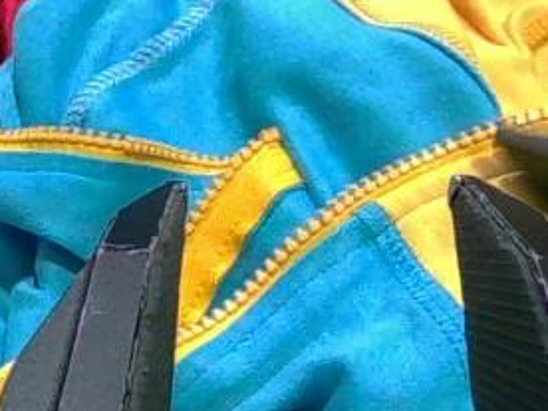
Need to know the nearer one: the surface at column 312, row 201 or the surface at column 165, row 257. The surface at column 165, row 257
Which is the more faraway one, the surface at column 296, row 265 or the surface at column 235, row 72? The surface at column 235, row 72
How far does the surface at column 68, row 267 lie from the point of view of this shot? Around 19.4 centimeters
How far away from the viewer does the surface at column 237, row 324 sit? Around 17.7 centimeters
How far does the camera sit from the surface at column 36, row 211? Around 19.3 centimeters
